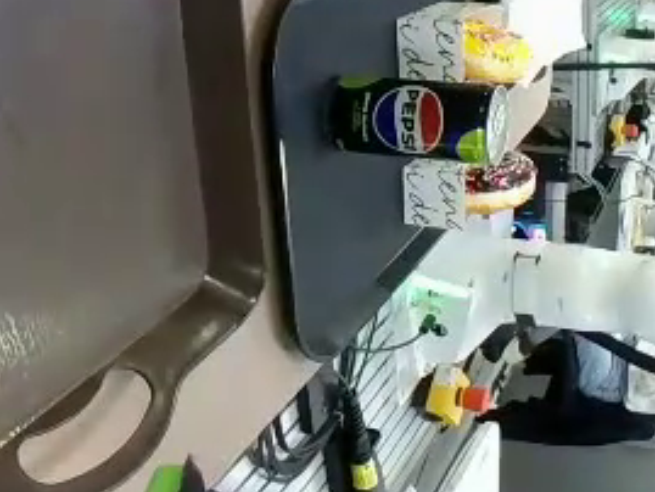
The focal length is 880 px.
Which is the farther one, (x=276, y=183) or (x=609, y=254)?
(x=609, y=254)

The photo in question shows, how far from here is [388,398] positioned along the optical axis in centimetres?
116.1

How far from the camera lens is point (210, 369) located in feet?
1.625

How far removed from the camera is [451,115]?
0.546 meters

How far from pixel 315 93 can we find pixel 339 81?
0.038 meters

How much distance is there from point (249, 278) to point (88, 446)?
135 mm

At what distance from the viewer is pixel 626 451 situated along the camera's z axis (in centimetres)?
360.7

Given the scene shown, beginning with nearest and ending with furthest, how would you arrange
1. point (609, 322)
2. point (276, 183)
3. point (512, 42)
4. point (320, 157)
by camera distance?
point (276, 183), point (320, 157), point (512, 42), point (609, 322)

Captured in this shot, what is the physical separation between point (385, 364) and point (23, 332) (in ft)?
2.637

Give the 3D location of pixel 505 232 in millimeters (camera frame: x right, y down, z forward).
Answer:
(240, -17, 1178)

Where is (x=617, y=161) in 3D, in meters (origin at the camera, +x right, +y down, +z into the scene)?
(0.916, -0.262, 2.688)

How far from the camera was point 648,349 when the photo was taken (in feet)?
3.564

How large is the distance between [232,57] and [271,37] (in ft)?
0.262

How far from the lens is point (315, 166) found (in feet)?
1.887

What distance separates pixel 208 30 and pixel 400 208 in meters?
0.319

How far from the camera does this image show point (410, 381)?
123.2cm

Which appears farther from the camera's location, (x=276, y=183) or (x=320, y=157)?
(x=320, y=157)

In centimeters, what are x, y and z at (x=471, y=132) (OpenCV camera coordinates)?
(9.0, -7.1, 54.4)

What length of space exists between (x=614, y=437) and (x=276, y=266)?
3.239 metres

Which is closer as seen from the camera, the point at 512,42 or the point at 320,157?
the point at 320,157

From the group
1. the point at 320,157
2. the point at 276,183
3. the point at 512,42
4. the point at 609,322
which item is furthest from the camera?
the point at 609,322

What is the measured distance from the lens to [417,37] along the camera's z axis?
0.660 metres

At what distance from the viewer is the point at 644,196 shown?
275.1 cm
